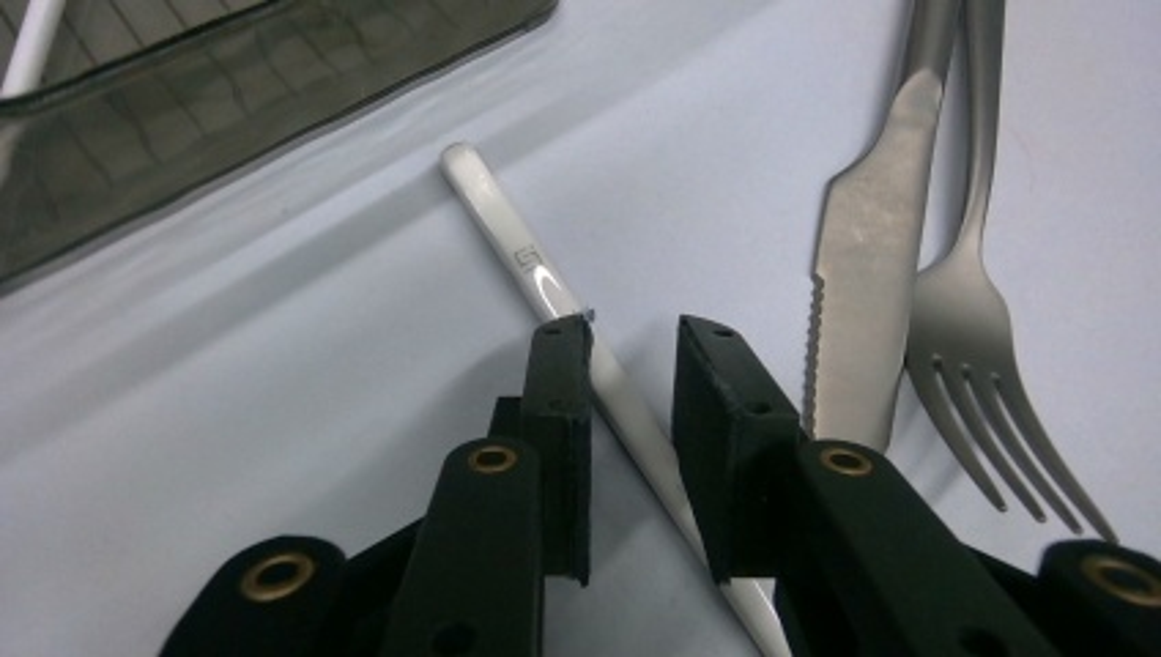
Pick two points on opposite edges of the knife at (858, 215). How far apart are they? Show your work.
Real size ≈ 2.2 cm
Edges: (822, 210), (922, 226)
Size in pixels = √((922 − 822)² + (226 − 210)²) = 101 px
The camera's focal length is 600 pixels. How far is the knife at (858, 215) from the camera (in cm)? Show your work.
Depth = focal length × real size / size in pixels = 600 × 2.2 / 101 = 13.1 cm
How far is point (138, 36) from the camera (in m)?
0.138
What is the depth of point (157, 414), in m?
0.110
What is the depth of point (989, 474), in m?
0.115
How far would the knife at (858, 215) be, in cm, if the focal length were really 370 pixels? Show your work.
Depth = focal length × real size / size in pixels = 370 × 2.2 / 101 = 8.1 cm
